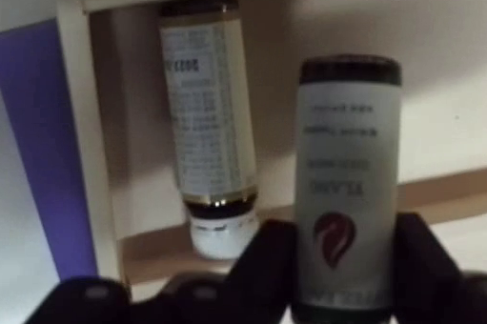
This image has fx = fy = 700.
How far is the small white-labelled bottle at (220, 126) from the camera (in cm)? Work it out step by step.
Physical size ~ 2.3 cm
Edges: (175, 132), (251, 123)
Apparent size = sqrt((251 - 175)**2 + (132 - 123)**2) = 77 px
Distance = focal length * physical size / apparent size = 700 * 2.3 / 77 = 20.9 cm
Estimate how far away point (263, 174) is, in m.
0.24
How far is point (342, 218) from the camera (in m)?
0.16
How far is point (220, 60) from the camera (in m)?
0.20
